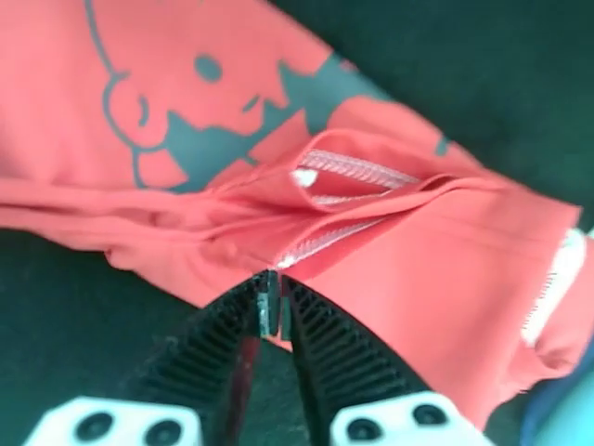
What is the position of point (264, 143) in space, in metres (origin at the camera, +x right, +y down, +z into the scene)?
(-0.010, -0.027, 0.154)

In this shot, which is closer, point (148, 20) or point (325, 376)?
point (325, 376)

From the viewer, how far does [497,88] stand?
167 millimetres

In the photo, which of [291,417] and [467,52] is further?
[291,417]

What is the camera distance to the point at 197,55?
150 mm

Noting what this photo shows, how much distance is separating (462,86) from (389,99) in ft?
0.100

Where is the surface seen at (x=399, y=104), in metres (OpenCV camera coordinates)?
(0.042, -0.044, 0.166)

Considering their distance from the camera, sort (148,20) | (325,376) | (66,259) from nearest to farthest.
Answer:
1. (325,376)
2. (148,20)
3. (66,259)

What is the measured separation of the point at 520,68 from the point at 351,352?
135 mm

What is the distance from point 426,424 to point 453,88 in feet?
0.433

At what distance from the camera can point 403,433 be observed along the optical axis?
73mm

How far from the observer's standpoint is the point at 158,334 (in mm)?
191

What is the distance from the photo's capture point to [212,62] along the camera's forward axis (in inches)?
5.96

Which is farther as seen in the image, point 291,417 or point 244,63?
point 291,417

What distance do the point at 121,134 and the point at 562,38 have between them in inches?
6.69

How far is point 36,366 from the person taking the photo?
0.656 feet

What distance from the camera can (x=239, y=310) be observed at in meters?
0.111

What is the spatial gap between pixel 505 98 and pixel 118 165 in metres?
0.151

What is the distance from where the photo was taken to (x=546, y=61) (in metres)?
0.164

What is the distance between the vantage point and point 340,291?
162 mm

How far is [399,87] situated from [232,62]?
6.5cm

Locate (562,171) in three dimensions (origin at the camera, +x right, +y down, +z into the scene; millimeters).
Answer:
(113, -19, 176)

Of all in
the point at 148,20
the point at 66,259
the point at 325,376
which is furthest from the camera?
the point at 66,259
